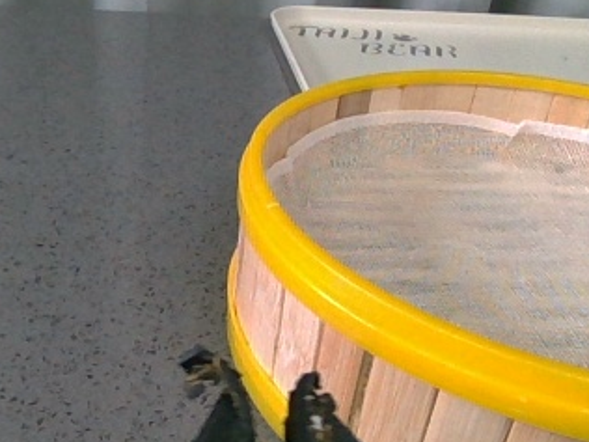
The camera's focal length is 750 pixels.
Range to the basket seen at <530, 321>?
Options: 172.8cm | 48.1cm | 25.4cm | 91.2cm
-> 25.4cm
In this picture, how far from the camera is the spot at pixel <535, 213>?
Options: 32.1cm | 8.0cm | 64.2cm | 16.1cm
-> 32.1cm
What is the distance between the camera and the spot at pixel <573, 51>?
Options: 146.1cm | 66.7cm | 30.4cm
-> 66.7cm
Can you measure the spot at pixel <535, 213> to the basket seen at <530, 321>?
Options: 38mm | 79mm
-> 79mm
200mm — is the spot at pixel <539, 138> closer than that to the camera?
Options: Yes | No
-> No
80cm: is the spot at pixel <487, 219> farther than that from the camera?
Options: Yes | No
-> No
